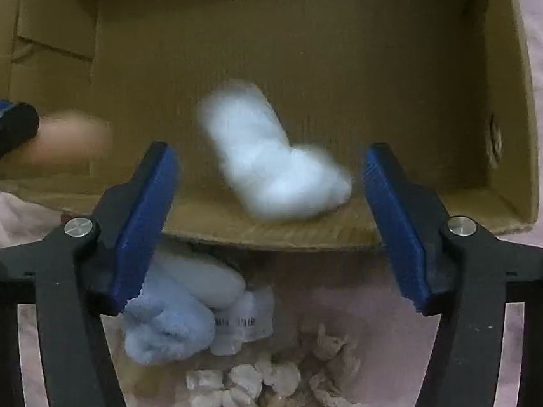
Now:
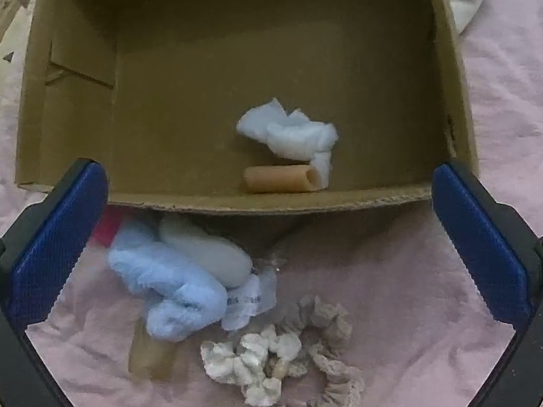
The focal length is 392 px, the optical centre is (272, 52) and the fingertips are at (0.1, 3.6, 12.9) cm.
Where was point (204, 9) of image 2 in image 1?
out of view
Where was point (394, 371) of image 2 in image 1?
[404, 405]
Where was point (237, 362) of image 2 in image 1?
[227, 396]
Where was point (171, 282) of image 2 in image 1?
[148, 307]
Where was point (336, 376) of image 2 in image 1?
out of view
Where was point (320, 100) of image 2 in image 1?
[332, 86]
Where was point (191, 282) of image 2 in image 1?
[171, 309]
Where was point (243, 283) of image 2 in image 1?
[235, 303]
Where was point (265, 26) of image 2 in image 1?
out of view
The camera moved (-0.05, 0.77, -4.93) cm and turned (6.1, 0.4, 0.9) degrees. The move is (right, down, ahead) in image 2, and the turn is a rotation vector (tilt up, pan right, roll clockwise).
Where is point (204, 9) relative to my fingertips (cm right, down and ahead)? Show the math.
In image 1: out of view, so can't triangulate
Depth by eye ≈ 33.3 cm
Right of the camera = (x − centre x) × depth ÷ focal length = (204 − 272) × 33.3 ÷ 392 = -5.8 cm
Down from the camera = (y − centre y) × depth ÷ focal length = (9 − 52) × 33.3 ÷ 392 = -3.7 cm
Offset = (right, down, depth) − fingertips = (-5.8, -3.7, 33.3) − (0.1, 3.6, 12.9) = (-5.9, -7.3, 20.4) cm
Would the fingertips close on that exact spot? no
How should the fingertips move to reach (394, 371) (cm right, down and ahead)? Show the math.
In image 1: (404, 405)
Lens distortion: too large to triangulate
Depth by eye ≈ 14.9 cm
Right of the camera ≈ 6.5 cm
Down from the camera ≈ 17.0 cm
Offset = (right, down, depth) − fingertips = (6.5, 17.0, 14.9) − (0.1, 3.6, 12.9) = (6.4, 13.4, 2.0) cm
Would the fingertips close on that exact spot? no
